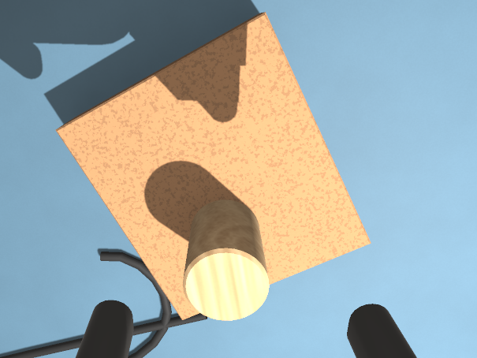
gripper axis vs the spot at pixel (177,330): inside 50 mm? no
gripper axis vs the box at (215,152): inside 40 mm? yes
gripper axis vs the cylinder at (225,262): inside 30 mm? yes
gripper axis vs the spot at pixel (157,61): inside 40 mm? no
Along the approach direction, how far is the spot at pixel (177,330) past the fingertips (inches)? 4.6 in or so.
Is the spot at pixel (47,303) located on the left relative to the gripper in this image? yes
